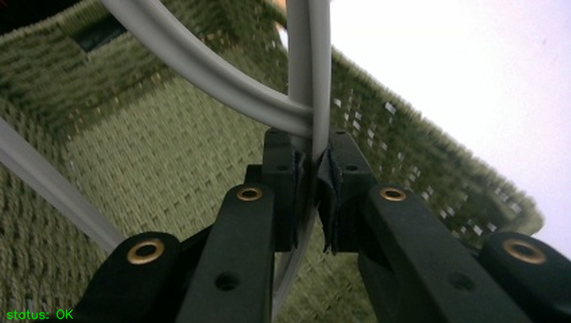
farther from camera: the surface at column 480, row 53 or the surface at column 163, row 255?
surface at column 480, row 53

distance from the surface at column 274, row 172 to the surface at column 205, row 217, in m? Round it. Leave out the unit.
0.21

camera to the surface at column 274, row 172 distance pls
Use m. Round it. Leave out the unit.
0.08

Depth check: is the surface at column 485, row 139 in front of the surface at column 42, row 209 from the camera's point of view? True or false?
false

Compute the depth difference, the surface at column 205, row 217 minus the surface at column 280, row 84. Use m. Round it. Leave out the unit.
-0.04

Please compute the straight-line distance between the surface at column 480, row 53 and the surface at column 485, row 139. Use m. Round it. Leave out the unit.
0.12

